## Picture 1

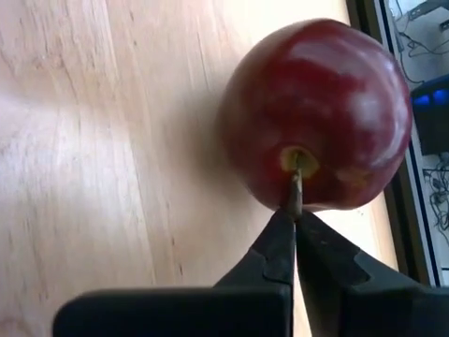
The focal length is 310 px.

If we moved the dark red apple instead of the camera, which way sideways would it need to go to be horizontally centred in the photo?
left
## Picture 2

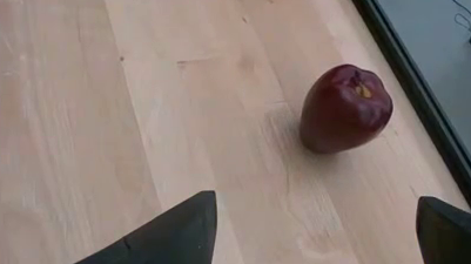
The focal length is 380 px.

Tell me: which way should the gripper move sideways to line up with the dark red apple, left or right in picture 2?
right
